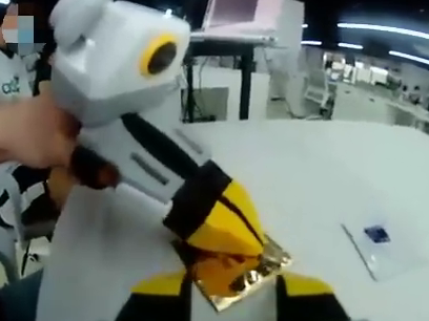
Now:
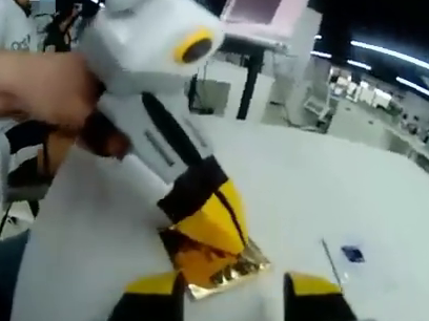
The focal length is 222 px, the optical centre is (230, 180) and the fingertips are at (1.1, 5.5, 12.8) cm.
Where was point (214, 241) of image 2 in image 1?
[230, 247]
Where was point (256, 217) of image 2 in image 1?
[270, 215]
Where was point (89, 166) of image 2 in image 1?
[94, 194]
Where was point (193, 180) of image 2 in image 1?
[193, 193]
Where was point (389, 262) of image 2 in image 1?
[414, 237]
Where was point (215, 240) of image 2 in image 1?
[230, 247]
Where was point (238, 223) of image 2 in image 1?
[250, 225]
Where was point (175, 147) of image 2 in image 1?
[167, 163]
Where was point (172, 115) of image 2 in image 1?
[160, 130]
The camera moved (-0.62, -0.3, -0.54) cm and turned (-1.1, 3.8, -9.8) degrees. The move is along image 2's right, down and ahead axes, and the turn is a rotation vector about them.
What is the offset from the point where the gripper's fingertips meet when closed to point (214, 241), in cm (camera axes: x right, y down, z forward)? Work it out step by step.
Match in image 1: (230, 247)
Lens distortion: too large to triangulate
Depth ≈ 13.9 cm
Right of the camera ≈ -1.0 cm
Down from the camera ≈ 4.0 cm
Offset = (right, down, depth) − fingertips = (-1.0, 4.0, 13.9) − (1.1, 5.5, 12.8) = (-2.1, -1.5, 1.1) cm
Is that point where the fingertips would close? maybe
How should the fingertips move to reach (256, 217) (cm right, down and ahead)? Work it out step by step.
Match in image 1: (270, 215)
Lens distortion: small
With the camera's turn undone = (270, 215) rotated by (1.1, -3.8, 9.8) degrees = (249, 215)
Shift in x = 249 − 256 = -7 px, too small to triangulate
Depth ≈ 19.5 cm
Right of the camera ≈ 2.3 cm
Down from the camera ≈ 3.4 cm
Offset = (right, down, depth) − fingertips = (2.3, 3.4, 19.5) − (1.1, 5.5, 12.8) = (1.2, -2.1, 6.7) cm
Is that point where the fingertips would close? no
